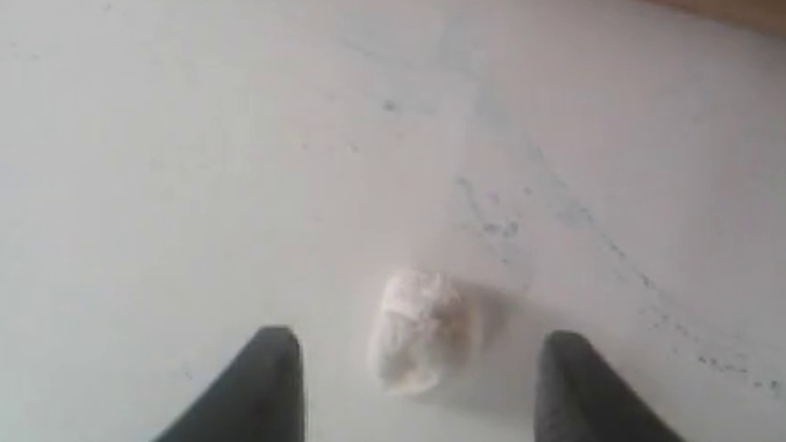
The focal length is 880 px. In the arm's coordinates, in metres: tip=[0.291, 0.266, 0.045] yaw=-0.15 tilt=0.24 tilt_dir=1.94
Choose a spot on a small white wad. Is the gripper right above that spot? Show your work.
Small white wad: at (421, 328)
Going straight down, the gripper lands at: (435, 318)
Gap right in the image ≈ -0.003 m
Gap up in the image ≈ -0.001 m
Image right, in the arm's axes = (cos(yaw), sin(yaw)) = (cos(-0.15), sin(-0.15)) = (0.989, -0.149)
Image up, in the arm's axes = (-sin(yaw), cos(yaw)) = (0.149, 0.989)
Move = gap right × image right + gap up × image up = -0.003 × (0.989, -0.149) + (-0.001) × (0.149, 0.989) = (-0.003, -0.001) m
New position = tip + move = (0.291, 0.266) + (-0.003, -0.001) = (0.288, 0.265) m
Length of the move = √((-0.003)² + (-0.001)²) = 0.003 m
Lined up (within 0.02 m)? 0.003 < 0.02, so yes
